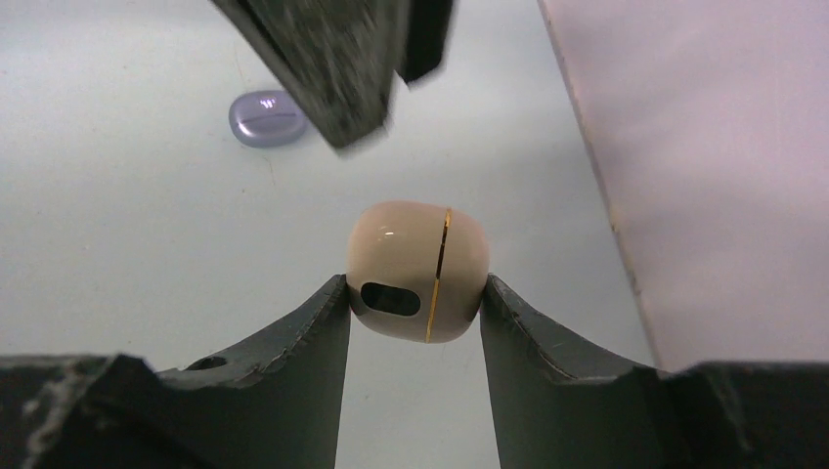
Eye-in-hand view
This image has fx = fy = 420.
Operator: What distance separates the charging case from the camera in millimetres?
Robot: approx. 123 mm
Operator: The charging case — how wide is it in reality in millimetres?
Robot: approx. 43 mm
